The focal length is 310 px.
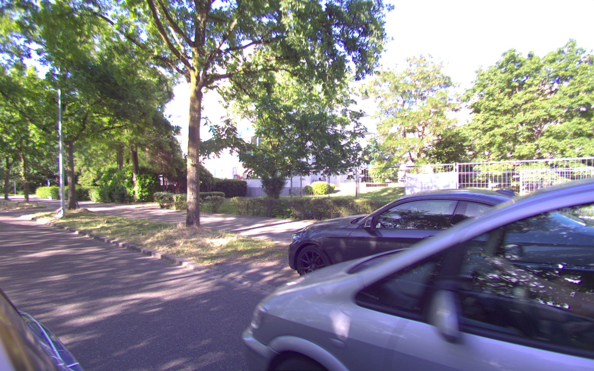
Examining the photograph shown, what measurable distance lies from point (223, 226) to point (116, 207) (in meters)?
15.5

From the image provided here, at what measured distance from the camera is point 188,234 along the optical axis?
8.55 m

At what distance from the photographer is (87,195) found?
3268cm

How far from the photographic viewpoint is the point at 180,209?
19284mm

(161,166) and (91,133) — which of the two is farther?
(161,166)

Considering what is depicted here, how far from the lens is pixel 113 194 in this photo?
25152mm

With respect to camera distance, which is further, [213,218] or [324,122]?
[324,122]

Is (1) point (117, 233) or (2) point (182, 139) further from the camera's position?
(2) point (182, 139)

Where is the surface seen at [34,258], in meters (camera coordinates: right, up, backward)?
(-5.77, -1.61, -6.91)

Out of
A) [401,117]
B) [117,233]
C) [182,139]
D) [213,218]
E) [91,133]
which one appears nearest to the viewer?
[117,233]

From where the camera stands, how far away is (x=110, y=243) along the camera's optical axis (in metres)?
8.83

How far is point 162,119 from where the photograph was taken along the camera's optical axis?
21198mm

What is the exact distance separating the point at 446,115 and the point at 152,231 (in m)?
22.0

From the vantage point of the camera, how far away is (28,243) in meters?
9.04

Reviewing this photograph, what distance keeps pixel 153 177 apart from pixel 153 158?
2.01 metres

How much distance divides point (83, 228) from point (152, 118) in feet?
26.8

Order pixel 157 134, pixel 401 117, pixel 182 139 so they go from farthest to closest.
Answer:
pixel 182 139, pixel 401 117, pixel 157 134

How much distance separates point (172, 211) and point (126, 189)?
8243mm

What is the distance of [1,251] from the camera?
7.65m

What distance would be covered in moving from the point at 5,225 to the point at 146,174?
11180 mm

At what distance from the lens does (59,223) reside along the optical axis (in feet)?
44.5

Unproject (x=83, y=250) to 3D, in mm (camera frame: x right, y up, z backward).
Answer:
(-5354, -1655, -7928)

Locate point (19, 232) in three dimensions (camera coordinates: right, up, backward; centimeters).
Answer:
(-999, -173, -1127)
